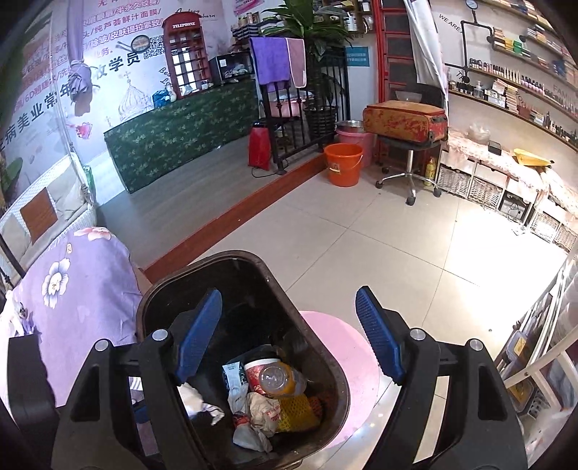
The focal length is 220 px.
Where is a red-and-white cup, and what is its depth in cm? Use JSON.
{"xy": [253, 367], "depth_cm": 37.6}
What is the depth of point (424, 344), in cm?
6.6
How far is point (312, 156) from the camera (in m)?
1.74
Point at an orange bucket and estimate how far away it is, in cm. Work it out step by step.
Pixel: (344, 157)
Edge pixels: (327, 165), (361, 165)
Apparent size = 361 - 327 = 34 px
Actual size ≈ 24.0 cm
Distance = focal length * actual size / apparent size = 220 * 24.0 / 34 = 155.3 cm
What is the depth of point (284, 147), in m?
1.50
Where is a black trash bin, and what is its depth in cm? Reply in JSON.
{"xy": [251, 313], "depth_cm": 39.1}
